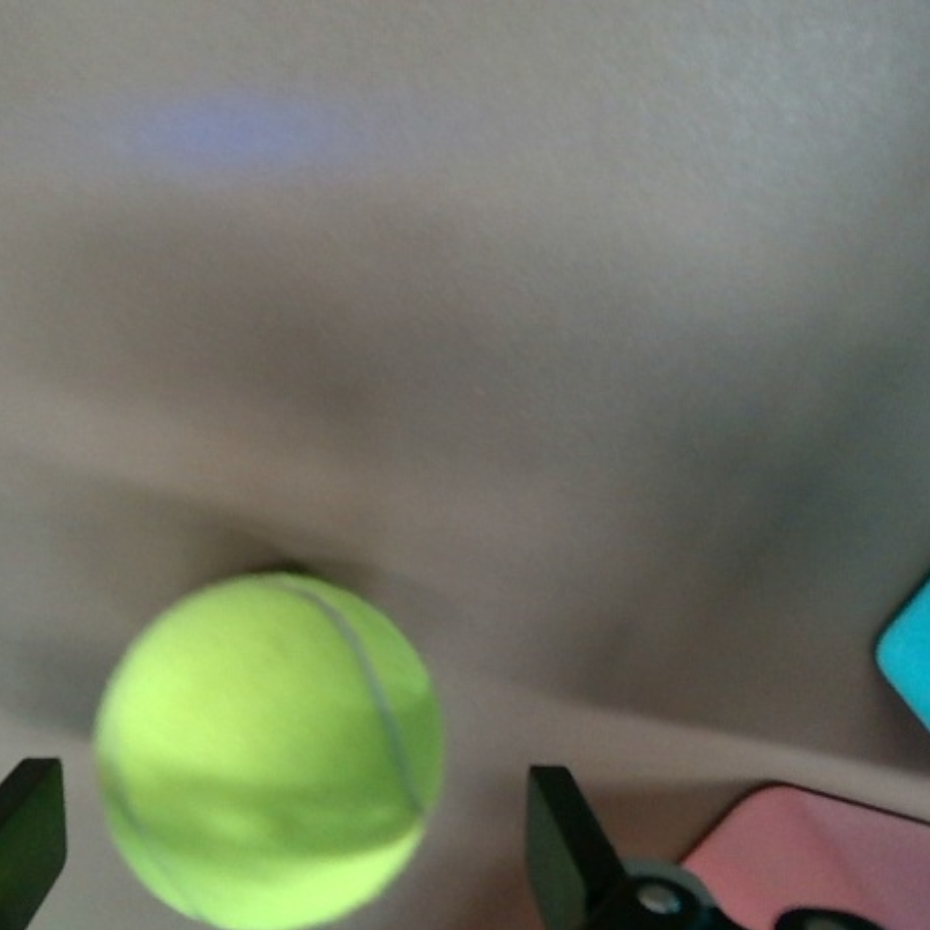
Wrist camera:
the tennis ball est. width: 6.1 centimetres
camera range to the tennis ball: 12.9 centimetres
